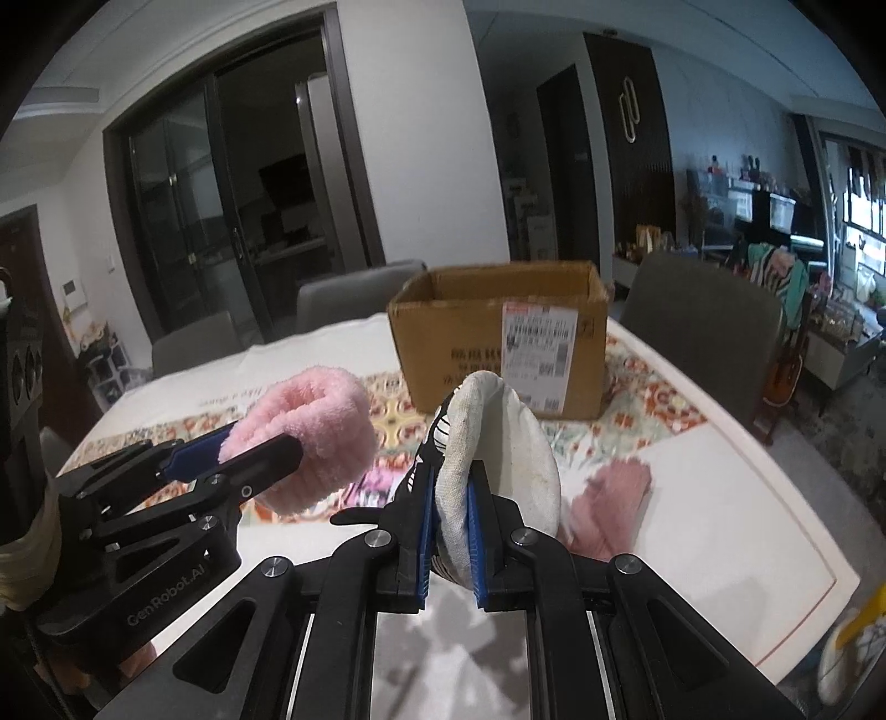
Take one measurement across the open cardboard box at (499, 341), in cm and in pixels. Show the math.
Actual span ≈ 23.1 cm
Edges: (393, 341), (606, 341)
Span in pixels = 606 - 393 = 213 px
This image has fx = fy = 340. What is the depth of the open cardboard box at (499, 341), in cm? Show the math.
Depth = focal length × actual span / span in pixels = 340 × 23.1 / 213 = 36.9 cm
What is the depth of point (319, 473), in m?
0.153
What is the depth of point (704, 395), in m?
0.358
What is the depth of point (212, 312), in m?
1.630
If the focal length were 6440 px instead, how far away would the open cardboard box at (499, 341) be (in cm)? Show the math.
Depth = focal length × actual span / span in pixels = 6440 × 23.1 / 213 = 698.4 cm
